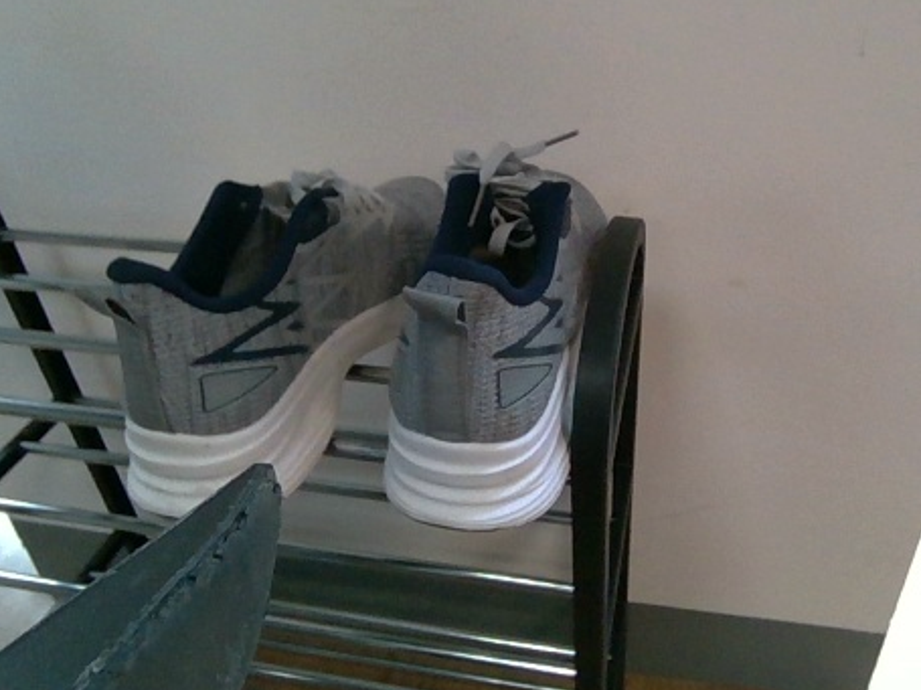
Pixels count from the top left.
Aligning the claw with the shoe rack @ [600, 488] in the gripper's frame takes 0.6 in to the right and 7.5 in down.
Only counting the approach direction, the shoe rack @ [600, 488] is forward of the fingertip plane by 8.3 in.
